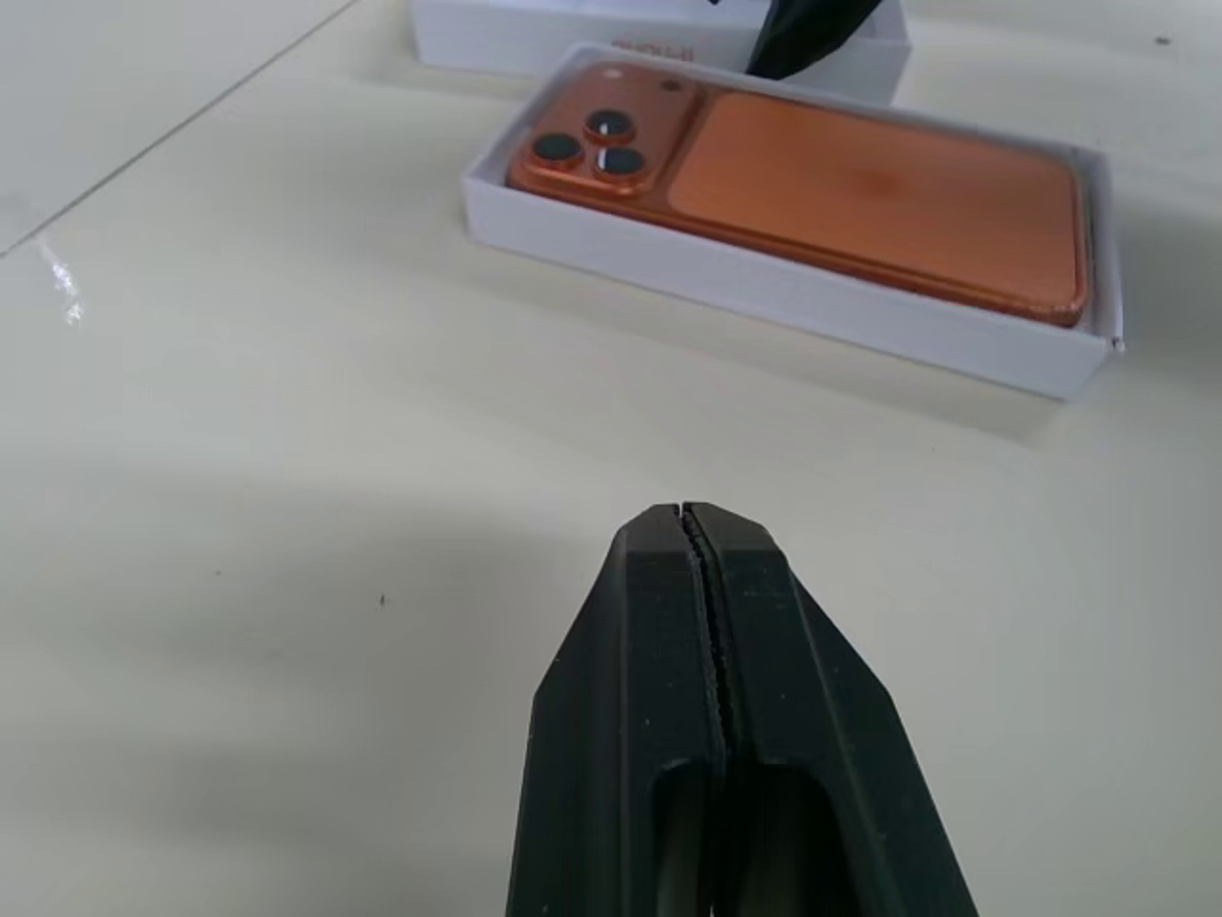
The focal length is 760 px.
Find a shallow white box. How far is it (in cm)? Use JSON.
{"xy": [764, 289], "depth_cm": 20.5}
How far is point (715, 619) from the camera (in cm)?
7.0
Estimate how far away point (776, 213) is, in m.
0.20
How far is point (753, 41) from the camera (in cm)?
26.2
